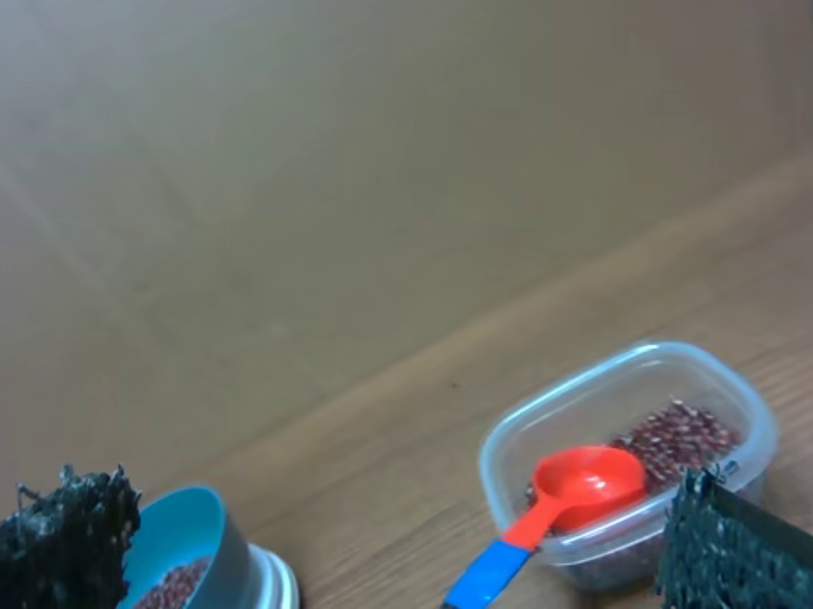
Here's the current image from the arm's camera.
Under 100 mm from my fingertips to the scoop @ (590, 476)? No
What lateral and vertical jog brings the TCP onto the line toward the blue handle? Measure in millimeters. right: 35, down: 160
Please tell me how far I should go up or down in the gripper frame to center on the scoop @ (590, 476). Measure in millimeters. down: 167
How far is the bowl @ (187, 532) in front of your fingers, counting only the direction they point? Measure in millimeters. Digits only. 266
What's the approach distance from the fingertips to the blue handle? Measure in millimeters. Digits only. 110
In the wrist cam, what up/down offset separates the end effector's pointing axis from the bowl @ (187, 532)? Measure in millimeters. down: 297
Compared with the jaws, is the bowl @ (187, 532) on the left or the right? left
